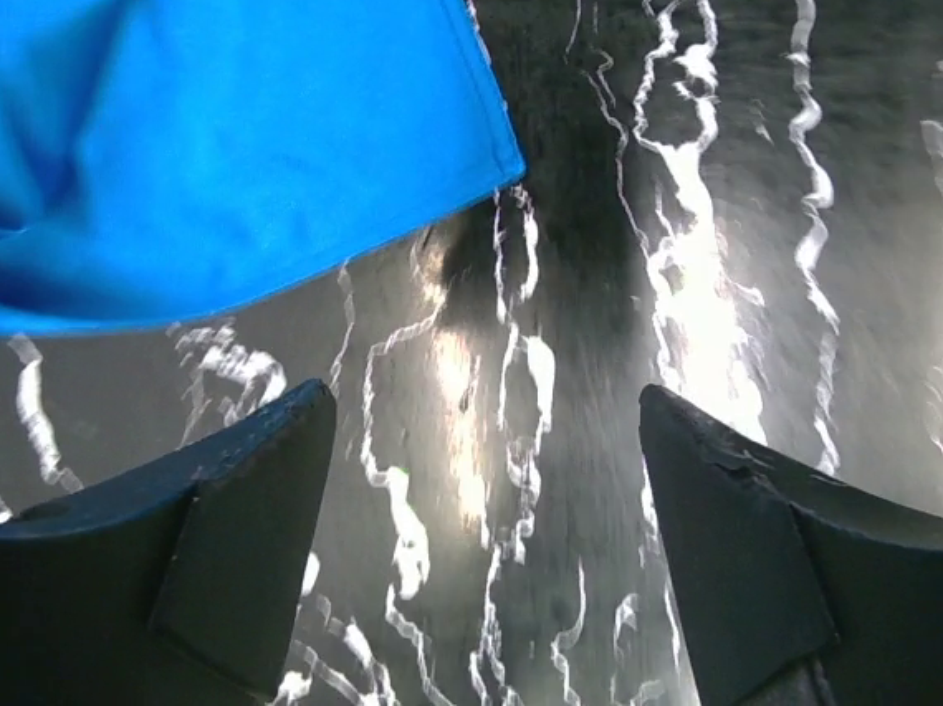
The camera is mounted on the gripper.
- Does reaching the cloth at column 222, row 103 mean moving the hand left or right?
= left
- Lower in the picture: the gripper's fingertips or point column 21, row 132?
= the gripper's fingertips
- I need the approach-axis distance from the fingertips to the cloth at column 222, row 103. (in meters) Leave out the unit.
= 0.105
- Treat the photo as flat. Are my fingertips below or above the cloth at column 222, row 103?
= below
